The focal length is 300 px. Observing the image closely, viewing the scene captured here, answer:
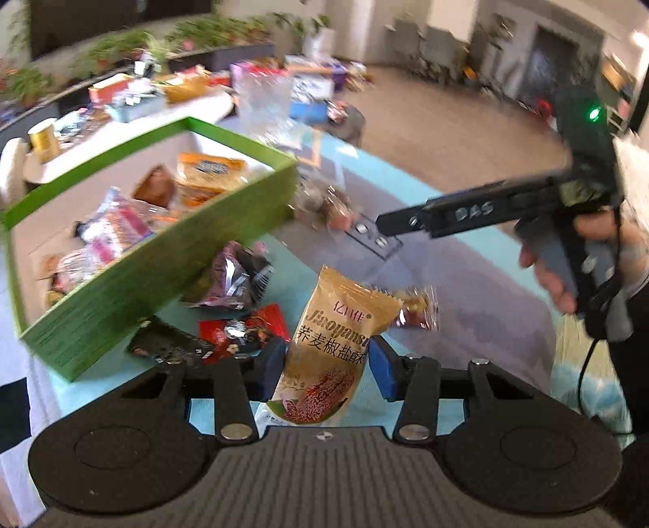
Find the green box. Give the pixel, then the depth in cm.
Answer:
(175, 260), 21.5 cm

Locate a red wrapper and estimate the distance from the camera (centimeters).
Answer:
[243,329], 20.9 centimeters

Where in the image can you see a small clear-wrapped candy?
[414, 309]

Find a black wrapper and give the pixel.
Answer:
[166, 345]

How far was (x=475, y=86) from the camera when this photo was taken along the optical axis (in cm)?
355.9

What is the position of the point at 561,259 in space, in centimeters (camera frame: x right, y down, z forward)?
(15.3, -0.8, 15.1)

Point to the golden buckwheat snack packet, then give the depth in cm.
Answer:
(331,349), 12.9 cm

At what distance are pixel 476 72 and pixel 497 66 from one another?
41.2 cm

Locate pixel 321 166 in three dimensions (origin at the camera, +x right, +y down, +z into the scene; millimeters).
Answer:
(-3, -141, 391)

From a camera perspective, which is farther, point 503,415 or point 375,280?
point 375,280

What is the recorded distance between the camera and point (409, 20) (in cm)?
317.1

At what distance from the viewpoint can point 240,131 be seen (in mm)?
417

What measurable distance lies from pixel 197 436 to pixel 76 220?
0.361 metres

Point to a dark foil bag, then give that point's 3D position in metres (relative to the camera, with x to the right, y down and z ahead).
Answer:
(239, 276), at (-0.061, 0.003, 0.216)

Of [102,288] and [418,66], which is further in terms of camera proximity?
[418,66]

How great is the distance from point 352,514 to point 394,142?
203.5 centimetres

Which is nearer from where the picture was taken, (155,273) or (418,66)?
(155,273)

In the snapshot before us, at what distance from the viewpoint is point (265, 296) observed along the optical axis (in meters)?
0.241

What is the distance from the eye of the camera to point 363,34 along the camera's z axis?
9.917 feet

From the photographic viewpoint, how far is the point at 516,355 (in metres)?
0.224

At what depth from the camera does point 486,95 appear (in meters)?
3.605

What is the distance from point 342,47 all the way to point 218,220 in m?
4.128

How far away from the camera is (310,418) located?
0.121 m
